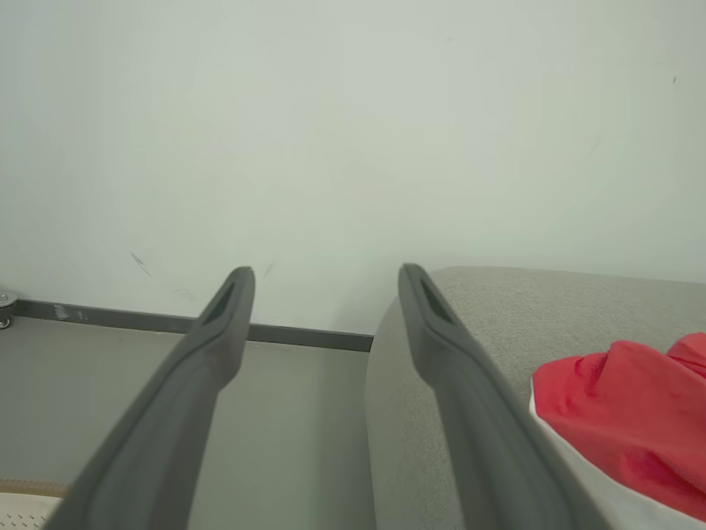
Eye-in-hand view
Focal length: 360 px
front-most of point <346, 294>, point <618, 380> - point <618, 380>
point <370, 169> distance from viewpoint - 64.0cm
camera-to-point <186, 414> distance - 6.5cm
